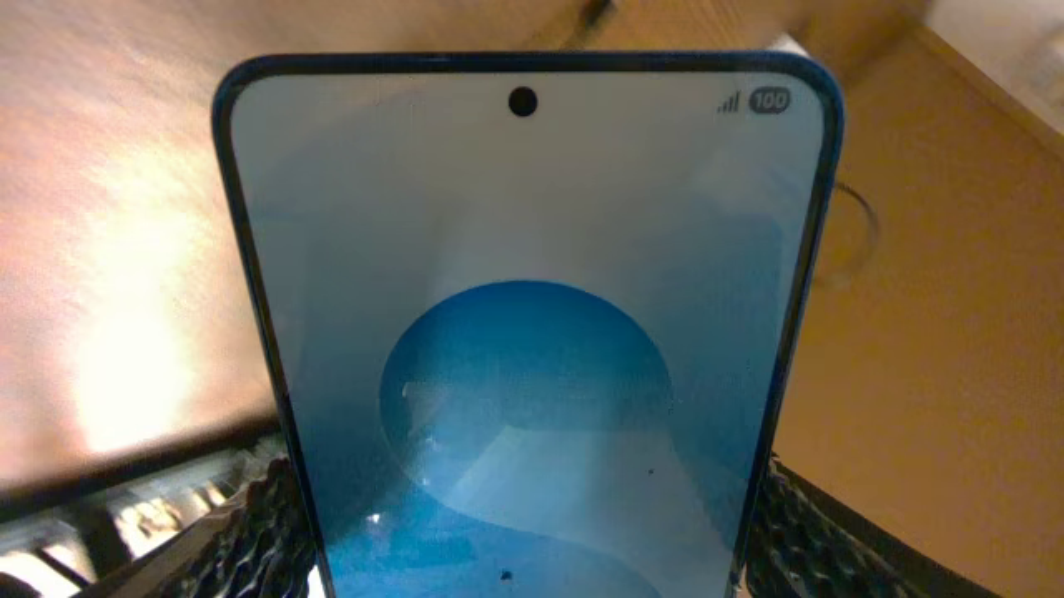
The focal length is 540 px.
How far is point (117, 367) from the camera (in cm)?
30.2
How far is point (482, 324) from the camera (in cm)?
7.6
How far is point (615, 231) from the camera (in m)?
0.07
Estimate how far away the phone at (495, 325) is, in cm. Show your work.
True size ≈ 7.5 cm
Endpoints: (260, 325), (797, 325)
Size in pixels = 797 - 260 = 537 px
Depth = focal length · true size / size in pixels = 540 · 7.5 / 537 = 7.5 cm
